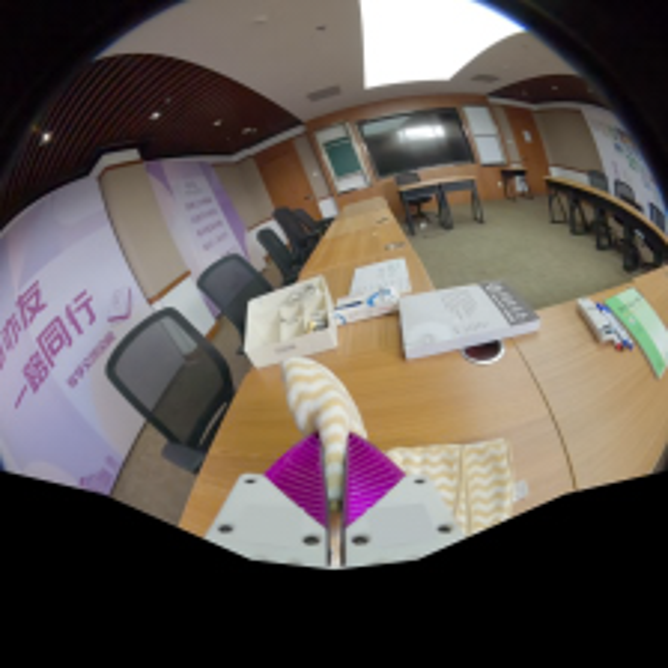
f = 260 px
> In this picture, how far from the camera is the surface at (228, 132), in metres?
Approx. 2.970 m.
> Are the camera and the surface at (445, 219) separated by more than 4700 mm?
Nope.
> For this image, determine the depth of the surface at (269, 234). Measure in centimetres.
Approx. 192.8 cm.
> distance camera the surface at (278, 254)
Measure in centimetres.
Approx. 189.9 cm.
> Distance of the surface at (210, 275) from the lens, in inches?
Approx. 51.6 in.
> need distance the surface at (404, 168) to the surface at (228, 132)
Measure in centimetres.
Approx. 350.7 cm.
